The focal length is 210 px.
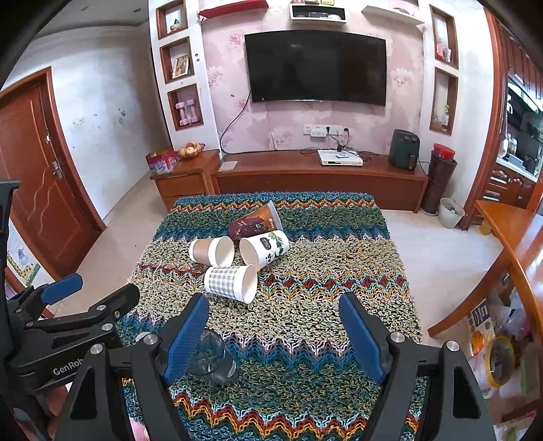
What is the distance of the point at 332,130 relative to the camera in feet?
5.21

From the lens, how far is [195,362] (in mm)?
213

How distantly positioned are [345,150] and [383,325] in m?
1.77

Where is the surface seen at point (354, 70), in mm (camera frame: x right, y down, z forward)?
(628, -1330, 1152)

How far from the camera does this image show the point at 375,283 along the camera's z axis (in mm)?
393

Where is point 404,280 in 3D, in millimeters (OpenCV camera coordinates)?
(285, 89, 388)

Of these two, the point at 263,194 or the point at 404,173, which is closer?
the point at 263,194

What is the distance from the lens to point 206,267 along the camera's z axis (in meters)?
0.46

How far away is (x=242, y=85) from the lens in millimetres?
1362

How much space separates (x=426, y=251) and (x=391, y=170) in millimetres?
695

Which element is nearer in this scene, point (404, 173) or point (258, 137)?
point (404, 173)

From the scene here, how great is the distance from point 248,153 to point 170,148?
70.1 centimetres

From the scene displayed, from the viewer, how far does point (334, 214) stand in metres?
0.56

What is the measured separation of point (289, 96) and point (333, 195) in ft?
4.05

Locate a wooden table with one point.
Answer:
(509, 244)

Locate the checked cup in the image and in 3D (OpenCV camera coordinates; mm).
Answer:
(231, 283), at (-75, 77, 356)

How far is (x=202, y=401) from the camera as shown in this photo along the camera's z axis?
254 millimetres

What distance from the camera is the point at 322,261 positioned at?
1.484 feet
